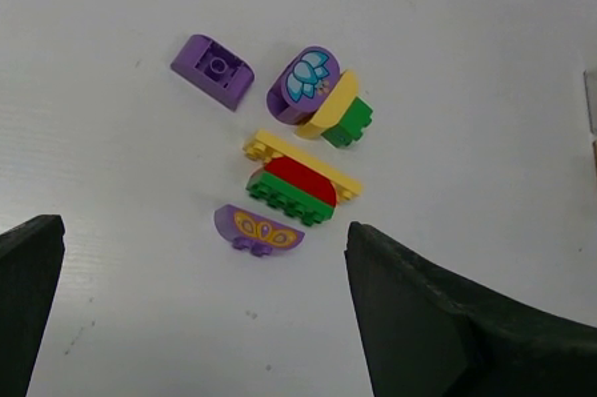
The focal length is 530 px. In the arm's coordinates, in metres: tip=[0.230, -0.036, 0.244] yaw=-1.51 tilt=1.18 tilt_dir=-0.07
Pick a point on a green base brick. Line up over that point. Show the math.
Green base brick: pixel (265, 187)
Going straight down, the gripper lands at: (111, 283)
Gap right in the picture: about 0.105 m
Gap up in the picture: about 0.072 m
Picture right, in the arm's axes = (cos(yaw), sin(yaw)) = (cos(-1.51), sin(-1.51)) = (0.061, -0.998)
Picture up, in the arm's axes = (-sin(yaw), cos(yaw)) = (0.998, 0.061)
Move = gap right * picture right + gap up * picture up = 0.105 * (0.061, -0.998) + 0.072 * (0.998, 0.061) = (0.078, -0.100) m
Target = tip + move = (0.230, -0.036) + (0.078, -0.100) = (0.308, -0.136) m
Length of the move = sqrt(0.078^2 + (-0.100)^2) = 0.127 m
Lined up before moving (within 0.02 m)? 0.127 >= 0.02, so no
